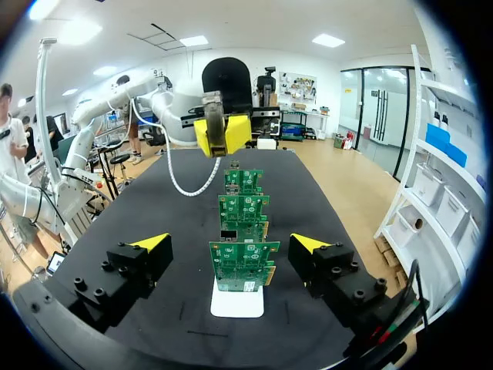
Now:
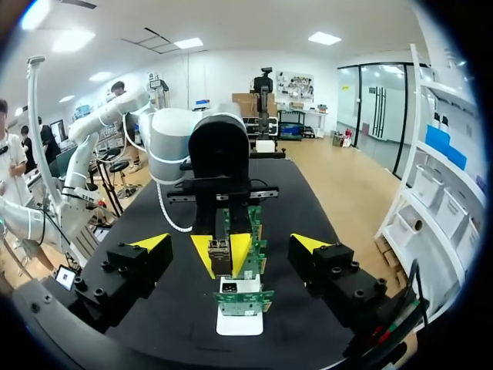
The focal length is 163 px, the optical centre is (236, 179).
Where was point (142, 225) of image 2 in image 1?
[139, 203]
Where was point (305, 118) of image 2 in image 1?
[307, 119]
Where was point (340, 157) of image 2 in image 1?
[341, 159]
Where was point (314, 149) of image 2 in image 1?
[315, 150]
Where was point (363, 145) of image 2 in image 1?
[364, 148]
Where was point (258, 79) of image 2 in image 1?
[261, 78]
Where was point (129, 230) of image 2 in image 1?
[126, 208]
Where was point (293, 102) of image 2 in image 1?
[295, 103]
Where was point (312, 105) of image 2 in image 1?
[314, 107]
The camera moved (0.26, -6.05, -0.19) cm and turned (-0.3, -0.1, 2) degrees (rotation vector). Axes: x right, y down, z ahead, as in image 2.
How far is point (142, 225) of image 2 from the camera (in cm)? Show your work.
In image 1: (139, 203)
Lens distortion: too large to triangulate
Depth by eye ≈ 43.0 cm
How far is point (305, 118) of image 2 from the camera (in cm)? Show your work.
In image 1: (307, 119)
Lens distortion: too large to triangulate
Depth by eye ≈ 393.9 cm
